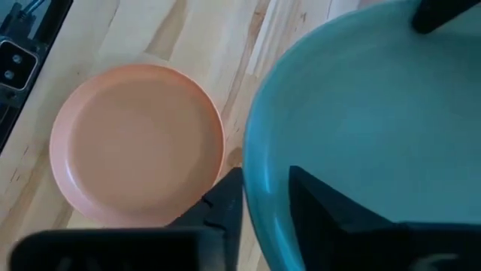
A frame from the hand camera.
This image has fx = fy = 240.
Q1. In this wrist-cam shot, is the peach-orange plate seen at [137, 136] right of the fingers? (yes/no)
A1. no

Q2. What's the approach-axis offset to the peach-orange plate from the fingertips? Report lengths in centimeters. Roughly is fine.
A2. 17

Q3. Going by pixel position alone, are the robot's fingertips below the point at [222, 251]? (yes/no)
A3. no

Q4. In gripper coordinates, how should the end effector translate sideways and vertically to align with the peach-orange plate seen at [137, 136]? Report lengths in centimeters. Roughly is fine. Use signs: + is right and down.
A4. (-14, 5)

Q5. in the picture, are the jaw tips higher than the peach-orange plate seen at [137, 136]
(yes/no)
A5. no

